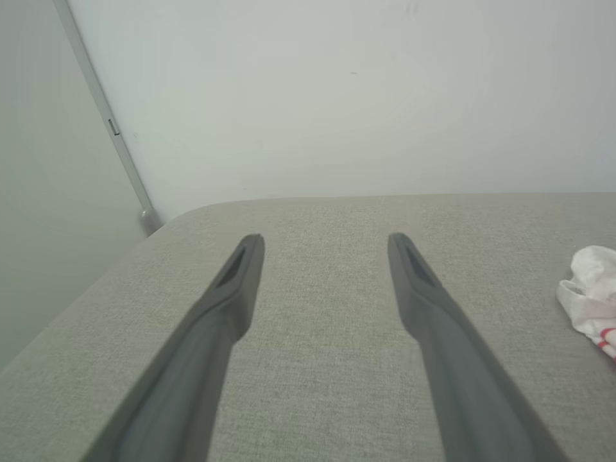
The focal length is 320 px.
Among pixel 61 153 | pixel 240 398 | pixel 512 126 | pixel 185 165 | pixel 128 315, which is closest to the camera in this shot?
pixel 240 398

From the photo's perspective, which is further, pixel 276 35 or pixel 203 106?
pixel 203 106

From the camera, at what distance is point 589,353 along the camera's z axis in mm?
194

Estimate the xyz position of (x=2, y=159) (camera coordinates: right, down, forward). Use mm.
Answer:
(-513, -120, 544)

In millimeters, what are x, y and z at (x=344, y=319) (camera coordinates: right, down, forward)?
(30, 73, 262)

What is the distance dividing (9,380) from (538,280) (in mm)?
468

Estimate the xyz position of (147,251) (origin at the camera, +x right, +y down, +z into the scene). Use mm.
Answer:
(-215, 27, 442)

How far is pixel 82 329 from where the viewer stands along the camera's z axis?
1.060 feet

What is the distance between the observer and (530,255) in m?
0.285

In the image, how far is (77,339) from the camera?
311mm

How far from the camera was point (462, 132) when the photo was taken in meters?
0.569

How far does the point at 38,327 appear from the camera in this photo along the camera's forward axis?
606 millimetres

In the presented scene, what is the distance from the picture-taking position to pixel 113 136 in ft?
2.456

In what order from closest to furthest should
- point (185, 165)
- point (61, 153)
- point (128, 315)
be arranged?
point (128, 315) → point (61, 153) → point (185, 165)

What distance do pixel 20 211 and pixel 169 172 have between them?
0.297 metres

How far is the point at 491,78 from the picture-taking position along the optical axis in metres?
0.509

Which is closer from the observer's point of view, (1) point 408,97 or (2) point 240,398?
(2) point 240,398

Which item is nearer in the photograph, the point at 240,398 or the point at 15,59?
the point at 240,398

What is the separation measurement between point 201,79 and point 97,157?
294 millimetres

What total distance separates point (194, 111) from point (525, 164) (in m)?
0.696

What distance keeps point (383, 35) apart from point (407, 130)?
0.174 metres

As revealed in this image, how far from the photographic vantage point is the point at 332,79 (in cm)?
58.2

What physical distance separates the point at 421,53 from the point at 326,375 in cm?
54.2
